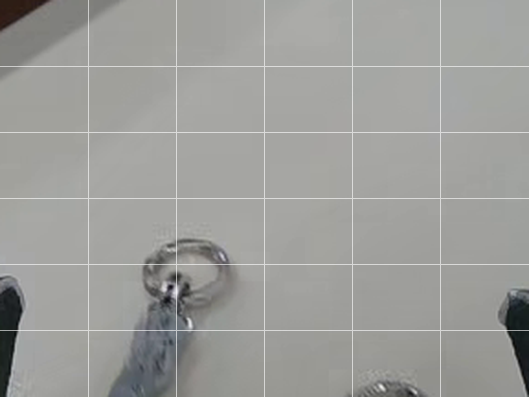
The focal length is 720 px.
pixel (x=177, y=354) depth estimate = 14.9 cm
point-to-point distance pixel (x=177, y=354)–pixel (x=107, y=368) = 1.6 cm
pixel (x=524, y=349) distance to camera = 9.9 cm
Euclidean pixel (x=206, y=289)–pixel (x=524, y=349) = 8.1 cm
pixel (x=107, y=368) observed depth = 15.2 cm
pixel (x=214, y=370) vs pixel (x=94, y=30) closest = Pixel (x=214, y=370)
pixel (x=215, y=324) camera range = 15.8 cm
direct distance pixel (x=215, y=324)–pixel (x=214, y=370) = 1.1 cm
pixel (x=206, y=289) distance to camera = 16.3 cm
